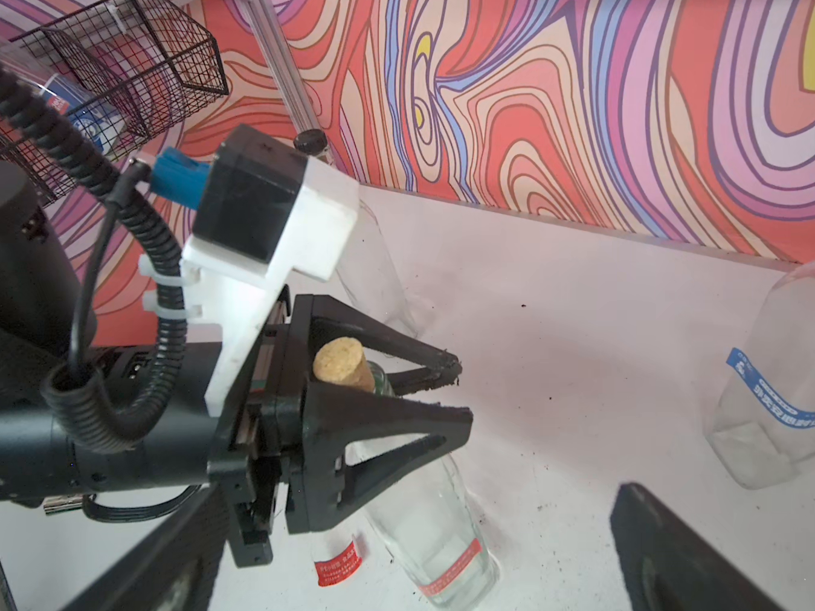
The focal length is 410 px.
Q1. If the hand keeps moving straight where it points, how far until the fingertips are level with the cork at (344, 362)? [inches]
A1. 3.2 inches.

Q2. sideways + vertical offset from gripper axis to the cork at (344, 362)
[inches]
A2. Left: 1.4 inches and down: 0.9 inches.

